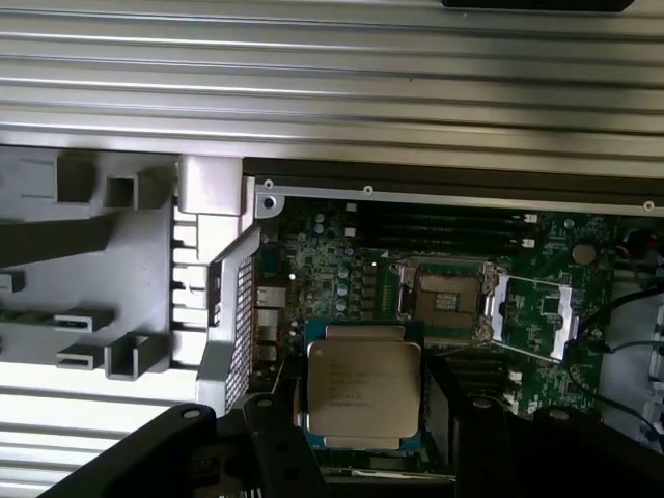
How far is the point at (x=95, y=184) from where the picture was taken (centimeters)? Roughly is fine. The point at (x=95, y=184) sits about 37 centimeters away.
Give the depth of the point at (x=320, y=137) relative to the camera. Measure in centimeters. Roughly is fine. The depth is 37 centimeters.
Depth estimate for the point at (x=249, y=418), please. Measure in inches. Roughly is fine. Roughly 4 inches.
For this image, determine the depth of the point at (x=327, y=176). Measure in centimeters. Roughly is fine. Somewhere near 20 centimeters.
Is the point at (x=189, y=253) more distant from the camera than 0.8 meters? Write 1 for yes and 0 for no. 0
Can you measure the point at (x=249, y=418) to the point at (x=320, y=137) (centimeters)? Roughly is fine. My estimate is 31 centimeters.
